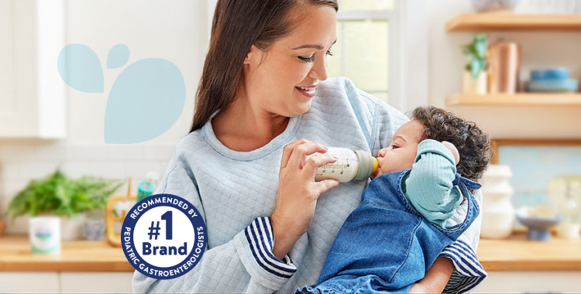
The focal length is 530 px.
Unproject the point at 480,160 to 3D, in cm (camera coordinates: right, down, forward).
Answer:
(31, 2, 85)

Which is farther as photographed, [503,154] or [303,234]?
[503,154]

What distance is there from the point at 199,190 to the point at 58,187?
1090mm

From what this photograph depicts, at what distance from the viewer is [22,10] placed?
4.08 ft

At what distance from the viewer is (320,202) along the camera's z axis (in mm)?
855

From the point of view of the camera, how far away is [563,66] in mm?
1959

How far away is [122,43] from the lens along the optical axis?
2.92 ft

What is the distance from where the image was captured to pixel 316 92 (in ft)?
3.14

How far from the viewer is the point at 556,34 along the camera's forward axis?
1.95 metres

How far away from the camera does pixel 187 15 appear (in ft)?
3.07

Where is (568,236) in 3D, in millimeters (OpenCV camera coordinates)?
(975, 313, 1840)

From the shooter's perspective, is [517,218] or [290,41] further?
[517,218]

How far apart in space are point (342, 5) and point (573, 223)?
1115mm

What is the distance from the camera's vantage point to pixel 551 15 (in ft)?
5.91

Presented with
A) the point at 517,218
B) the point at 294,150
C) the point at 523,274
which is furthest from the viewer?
the point at 517,218

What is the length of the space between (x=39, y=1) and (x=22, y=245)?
826mm

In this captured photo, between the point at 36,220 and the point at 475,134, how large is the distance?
1.39 m

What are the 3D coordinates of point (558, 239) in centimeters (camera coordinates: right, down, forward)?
(94, 32, 184)

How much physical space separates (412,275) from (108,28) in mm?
642

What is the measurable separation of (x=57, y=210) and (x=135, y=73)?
107 centimetres

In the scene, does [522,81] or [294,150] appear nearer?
[294,150]

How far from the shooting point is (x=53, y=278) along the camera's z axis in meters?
1.61

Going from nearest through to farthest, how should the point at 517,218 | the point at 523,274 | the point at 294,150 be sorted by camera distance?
the point at 294,150 → the point at 523,274 → the point at 517,218
